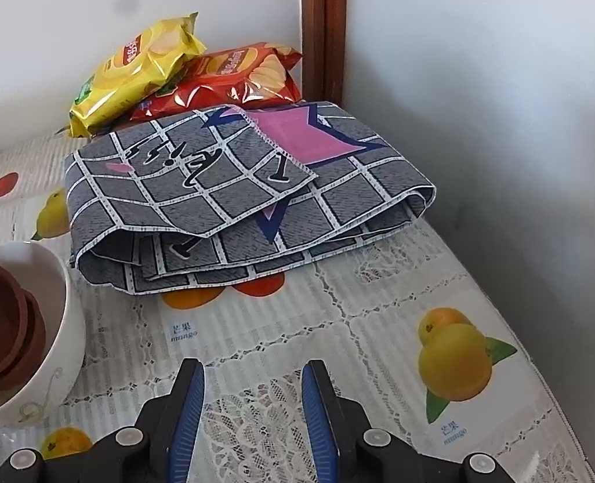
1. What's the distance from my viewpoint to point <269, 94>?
Estimated at 33.8cm.
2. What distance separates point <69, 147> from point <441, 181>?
About 46.8cm.
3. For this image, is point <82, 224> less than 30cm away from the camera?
Yes
